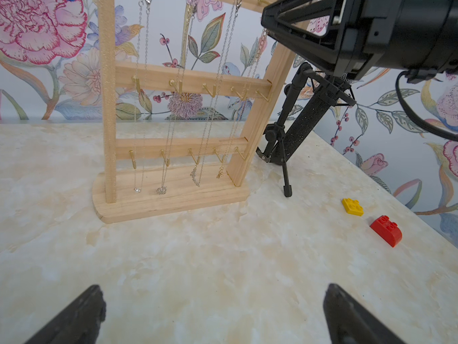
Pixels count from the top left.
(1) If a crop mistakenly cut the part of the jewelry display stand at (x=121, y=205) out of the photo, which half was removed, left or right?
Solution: left
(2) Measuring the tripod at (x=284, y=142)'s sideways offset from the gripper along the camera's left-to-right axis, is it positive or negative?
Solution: positive
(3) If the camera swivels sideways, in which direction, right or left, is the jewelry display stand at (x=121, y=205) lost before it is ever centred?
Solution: right
